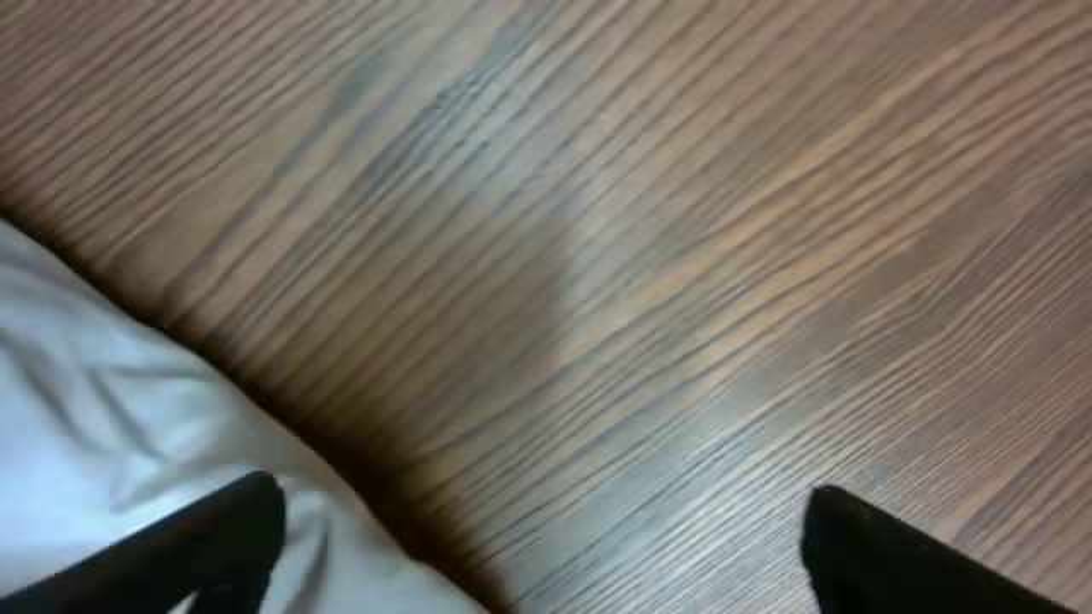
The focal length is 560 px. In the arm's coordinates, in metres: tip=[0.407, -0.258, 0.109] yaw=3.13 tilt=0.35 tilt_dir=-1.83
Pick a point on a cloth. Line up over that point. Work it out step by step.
Cloth: at (133, 432)
Where the gripper would land: (518, 365)
Offset right in the image ≈ -0.110 m
Offset up in the image ≈ -0.009 m
Image right, in the arm's axes = (cos(yaw), sin(yaw)) = (cos(3.13), sin(3.13)) = (-1.000, 0.012)
Image up, in the arm's axes = (-sin(yaw), cos(yaw)) = (-0.012, -1.000)
Move = offset right × image right + offset up × image up = -0.110 × (-1.000, 0.012) + (-0.009) × (-0.012, -1.000) = (0.110, 0.008) m
Target = tip + move = (0.407, -0.258) + (0.110, 0.008) = (0.517, -0.250) m
Length of the move = √(0.110² + 0.008²) = 0.110 m
Lined up to begin with (within 0.02 m)? 0.110 ≥ 0.02, so no
